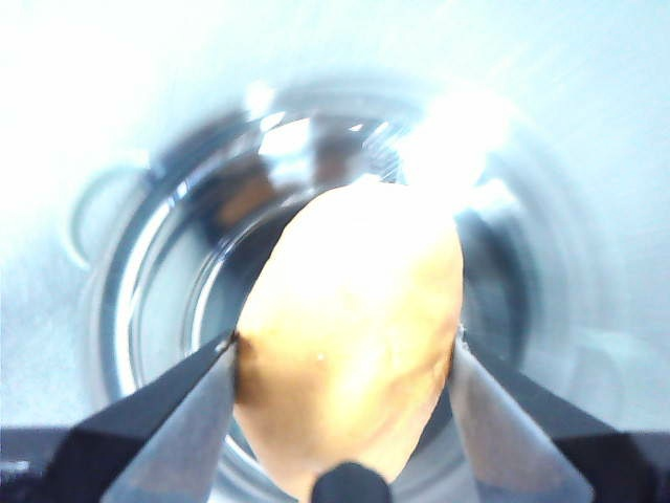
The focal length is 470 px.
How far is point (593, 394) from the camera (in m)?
0.34
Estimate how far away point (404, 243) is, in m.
0.12
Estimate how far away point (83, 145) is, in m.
0.42
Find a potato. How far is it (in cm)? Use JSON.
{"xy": [348, 325], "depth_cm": 10.7}
